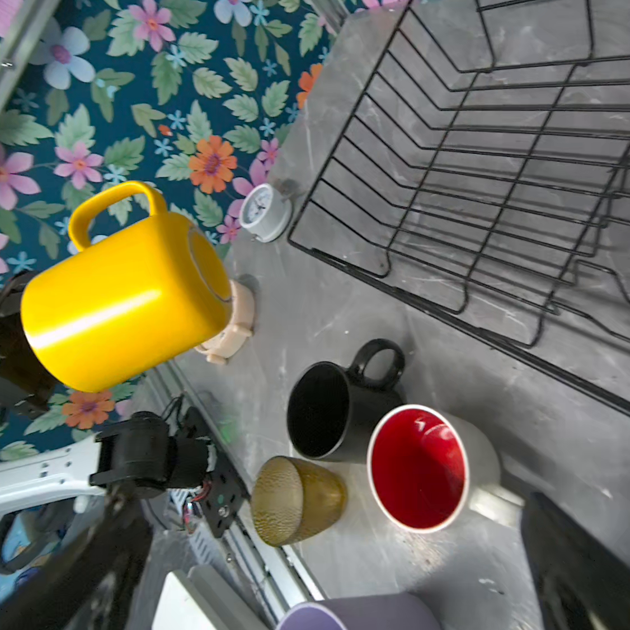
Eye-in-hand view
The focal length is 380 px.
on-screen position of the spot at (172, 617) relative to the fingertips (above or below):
Below.
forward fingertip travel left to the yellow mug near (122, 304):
12 centimeters.
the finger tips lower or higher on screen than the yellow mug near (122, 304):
Lower.
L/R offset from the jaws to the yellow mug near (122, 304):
Left 11 centimeters.
